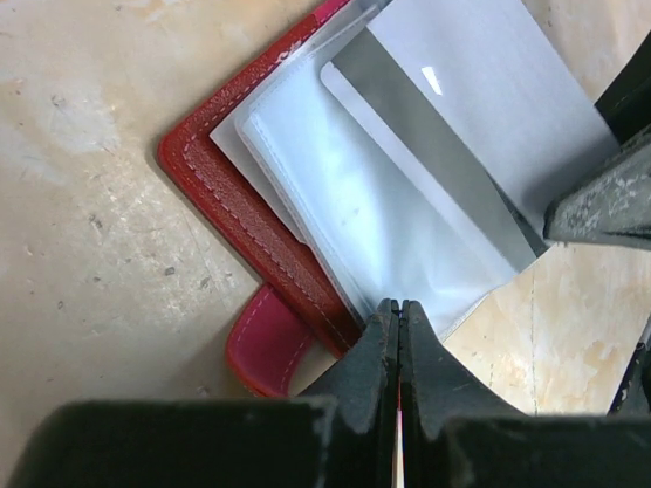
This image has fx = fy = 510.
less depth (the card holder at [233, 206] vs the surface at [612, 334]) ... The card holder at [233, 206]
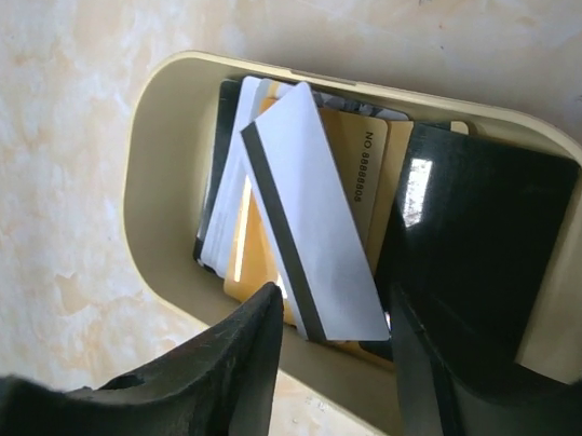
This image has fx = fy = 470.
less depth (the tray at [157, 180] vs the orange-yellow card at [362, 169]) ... The orange-yellow card
